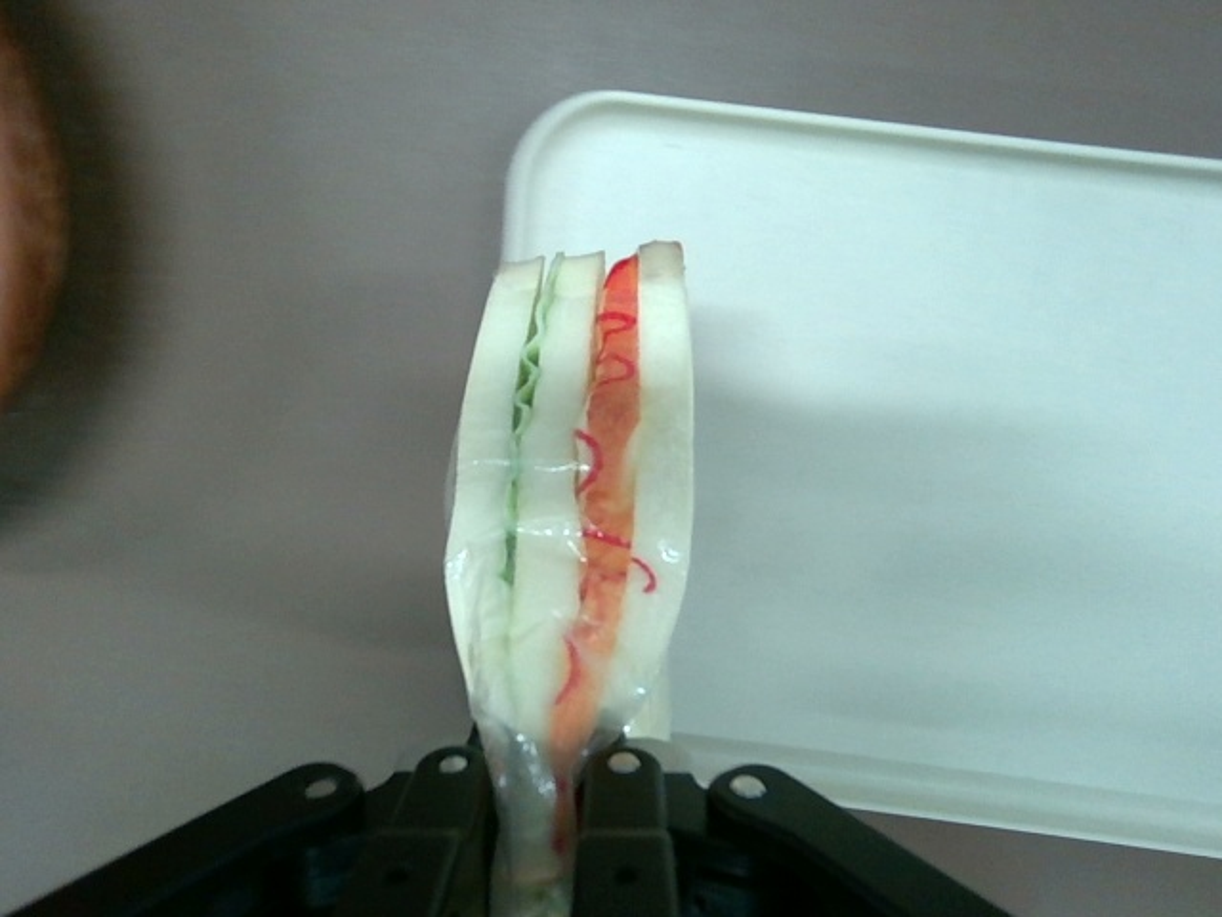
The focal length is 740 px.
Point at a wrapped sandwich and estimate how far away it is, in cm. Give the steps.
Position in the image: (569, 554)
Opposite edges: (445, 579), (686, 579)
Apparent span = 686 - 445 = 241 px
True span ≈ 4.6 cm
Depth = focal length * true span / apparent span = 740 * 4.6 / 241 = 14.1 cm
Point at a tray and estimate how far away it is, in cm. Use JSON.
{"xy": [955, 459], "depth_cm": 27.9}
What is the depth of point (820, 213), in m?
0.259
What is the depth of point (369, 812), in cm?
11.2
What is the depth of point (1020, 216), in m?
0.255
